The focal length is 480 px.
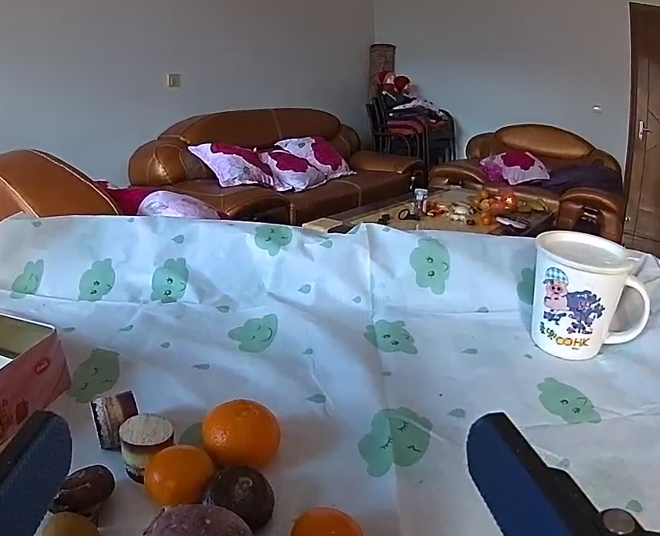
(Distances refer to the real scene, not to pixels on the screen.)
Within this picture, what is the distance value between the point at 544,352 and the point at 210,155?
2.522 metres

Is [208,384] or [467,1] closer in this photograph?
[208,384]

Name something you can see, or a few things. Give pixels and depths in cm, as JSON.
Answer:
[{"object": "mug", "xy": [574, 299], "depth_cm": 38.1}, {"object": "small brown fruits", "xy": [71, 535], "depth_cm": 18.5}, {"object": "oranges", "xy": [242, 432], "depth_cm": 26.2}, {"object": "darker round fruit", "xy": [238, 496], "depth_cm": 22.4}]

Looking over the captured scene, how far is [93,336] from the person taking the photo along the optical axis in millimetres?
413

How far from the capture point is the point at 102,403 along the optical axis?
27.0 cm

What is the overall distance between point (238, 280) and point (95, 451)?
0.891 ft

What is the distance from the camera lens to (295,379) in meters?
0.368

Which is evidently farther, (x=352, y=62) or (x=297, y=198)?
(x=352, y=62)

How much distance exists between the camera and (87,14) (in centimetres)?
226.6

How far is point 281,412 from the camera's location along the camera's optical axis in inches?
12.92

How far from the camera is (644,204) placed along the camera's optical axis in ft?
11.898

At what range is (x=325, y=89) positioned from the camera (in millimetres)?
4139

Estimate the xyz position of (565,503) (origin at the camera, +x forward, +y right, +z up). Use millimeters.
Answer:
(72, 44, -41)

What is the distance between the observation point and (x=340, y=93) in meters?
4.349

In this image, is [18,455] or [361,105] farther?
[361,105]

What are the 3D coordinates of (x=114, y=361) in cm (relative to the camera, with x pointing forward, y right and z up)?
(36.7, -17.8, -7.9)

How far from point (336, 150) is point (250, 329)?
320.7 centimetres

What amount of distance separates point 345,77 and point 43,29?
2895 mm
